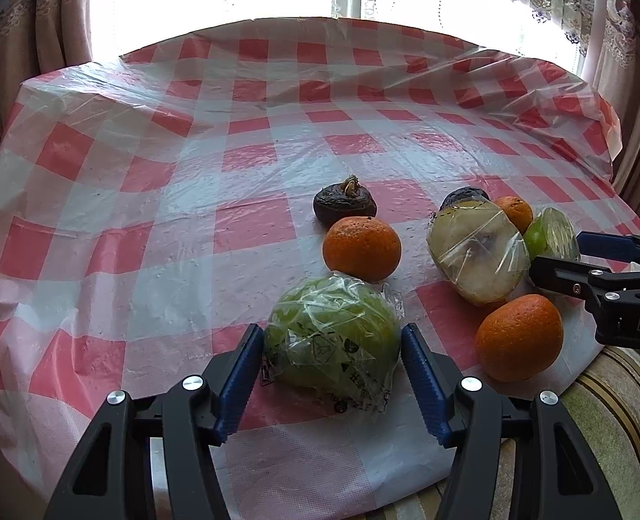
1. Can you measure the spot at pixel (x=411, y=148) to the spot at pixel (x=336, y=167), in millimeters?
They're about 102 millimeters apart.
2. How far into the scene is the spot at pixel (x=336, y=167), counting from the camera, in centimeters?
Its depth is about 24 centimeters.
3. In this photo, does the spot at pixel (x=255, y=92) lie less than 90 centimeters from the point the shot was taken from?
Yep
